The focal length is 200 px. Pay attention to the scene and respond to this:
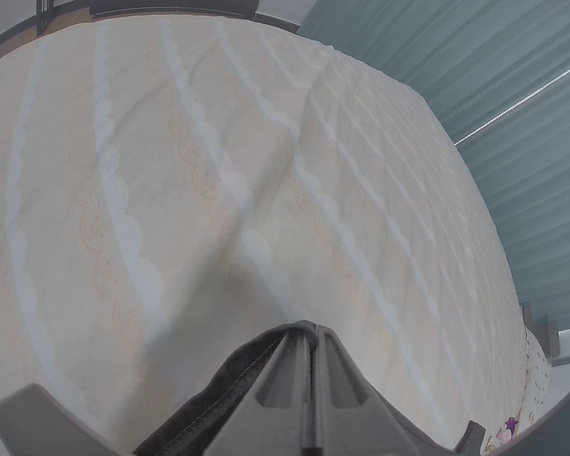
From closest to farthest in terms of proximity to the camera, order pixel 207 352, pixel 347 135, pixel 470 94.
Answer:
pixel 207 352 < pixel 347 135 < pixel 470 94

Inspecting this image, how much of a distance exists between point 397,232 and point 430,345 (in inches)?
5.63

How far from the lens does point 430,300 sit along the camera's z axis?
19.8 centimetres

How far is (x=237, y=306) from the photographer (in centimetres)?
11.6

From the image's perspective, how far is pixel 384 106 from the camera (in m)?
0.365

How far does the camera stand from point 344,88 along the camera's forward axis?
0.299 m

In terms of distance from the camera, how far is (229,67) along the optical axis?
192 millimetres

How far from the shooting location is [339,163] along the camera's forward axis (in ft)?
0.678

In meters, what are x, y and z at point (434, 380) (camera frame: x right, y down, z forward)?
(0.171, 0.185, 0.160)

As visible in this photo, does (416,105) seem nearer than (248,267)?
No

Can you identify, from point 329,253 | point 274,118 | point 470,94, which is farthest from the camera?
point 470,94

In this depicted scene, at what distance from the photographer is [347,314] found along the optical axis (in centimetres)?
14.5

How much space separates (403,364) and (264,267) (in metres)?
0.167

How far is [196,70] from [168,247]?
0.186m

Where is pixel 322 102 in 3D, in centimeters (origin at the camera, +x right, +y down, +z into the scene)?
(4.7, -17.2, 24.2)

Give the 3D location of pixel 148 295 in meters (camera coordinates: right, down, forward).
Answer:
(-0.076, 0.037, 0.097)

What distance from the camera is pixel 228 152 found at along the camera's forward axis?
15.2 centimetres

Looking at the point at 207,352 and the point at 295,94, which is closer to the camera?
the point at 207,352

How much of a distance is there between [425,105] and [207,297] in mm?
1086

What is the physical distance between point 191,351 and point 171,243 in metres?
0.063

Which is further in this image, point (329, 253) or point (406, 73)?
point (406, 73)

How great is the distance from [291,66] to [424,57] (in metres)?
1.359

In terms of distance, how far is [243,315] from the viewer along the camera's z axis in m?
0.116
